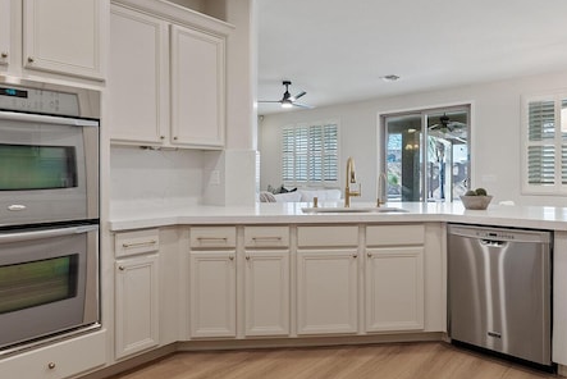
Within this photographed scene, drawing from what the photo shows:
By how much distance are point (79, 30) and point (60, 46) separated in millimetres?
143

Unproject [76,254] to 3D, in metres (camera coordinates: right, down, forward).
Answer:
(-1.06, 0.33, 2.19)

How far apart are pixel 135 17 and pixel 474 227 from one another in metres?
2.60

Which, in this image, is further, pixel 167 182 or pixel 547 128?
pixel 547 128

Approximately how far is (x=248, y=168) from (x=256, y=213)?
67 centimetres

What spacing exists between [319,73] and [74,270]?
4569 millimetres

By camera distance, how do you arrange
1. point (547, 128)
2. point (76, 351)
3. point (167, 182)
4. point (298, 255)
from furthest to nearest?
point (547, 128) → point (167, 182) → point (298, 255) → point (76, 351)

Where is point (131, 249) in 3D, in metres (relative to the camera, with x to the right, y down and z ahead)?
(-0.87, 0.34, 2.41)

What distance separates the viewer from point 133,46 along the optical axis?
2.76 meters

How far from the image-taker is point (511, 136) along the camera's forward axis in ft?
19.3

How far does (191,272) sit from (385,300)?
1289mm

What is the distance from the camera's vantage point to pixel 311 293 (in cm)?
265

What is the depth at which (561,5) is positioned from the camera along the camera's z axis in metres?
3.35

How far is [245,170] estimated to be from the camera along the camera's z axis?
3314 millimetres

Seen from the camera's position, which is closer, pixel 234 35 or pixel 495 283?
pixel 495 283

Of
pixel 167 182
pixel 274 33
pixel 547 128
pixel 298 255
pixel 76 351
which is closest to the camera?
pixel 76 351

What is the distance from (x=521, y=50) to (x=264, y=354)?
4.45 metres

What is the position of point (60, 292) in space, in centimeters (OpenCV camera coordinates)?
(-112, 52, 216)

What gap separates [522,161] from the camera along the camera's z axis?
18.9 ft

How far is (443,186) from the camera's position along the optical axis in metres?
7.04

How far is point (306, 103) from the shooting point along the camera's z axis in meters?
8.02

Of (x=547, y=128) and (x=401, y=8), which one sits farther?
(x=547, y=128)

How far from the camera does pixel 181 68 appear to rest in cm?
299
